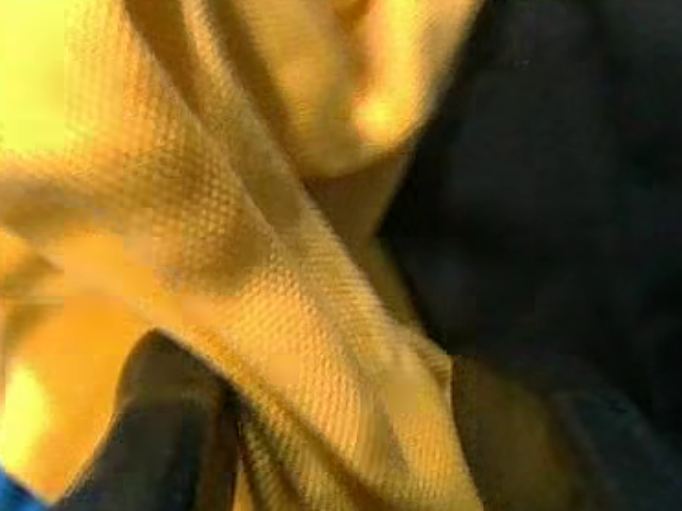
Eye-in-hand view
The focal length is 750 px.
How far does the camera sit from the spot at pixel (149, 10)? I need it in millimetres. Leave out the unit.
70

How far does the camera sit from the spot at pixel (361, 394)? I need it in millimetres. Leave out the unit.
85

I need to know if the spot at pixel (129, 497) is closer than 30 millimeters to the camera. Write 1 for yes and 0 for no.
0

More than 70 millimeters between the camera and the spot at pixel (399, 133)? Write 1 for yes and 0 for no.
1

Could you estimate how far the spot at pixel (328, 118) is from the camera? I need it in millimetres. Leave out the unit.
101

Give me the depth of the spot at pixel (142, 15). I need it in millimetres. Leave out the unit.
70

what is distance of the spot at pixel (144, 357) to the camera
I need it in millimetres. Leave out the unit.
81

